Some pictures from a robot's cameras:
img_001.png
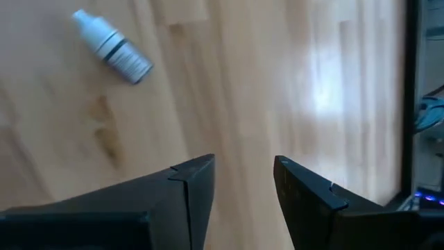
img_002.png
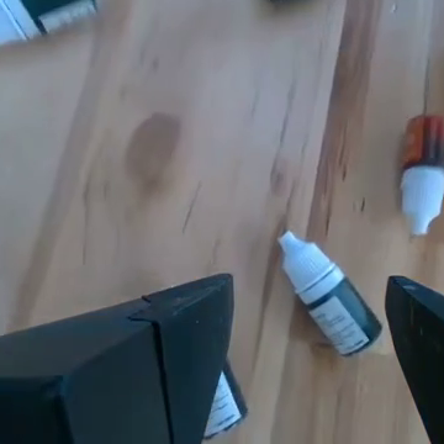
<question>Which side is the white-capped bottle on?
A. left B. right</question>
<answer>B</answer>
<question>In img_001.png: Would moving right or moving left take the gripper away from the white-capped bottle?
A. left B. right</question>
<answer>B</answer>
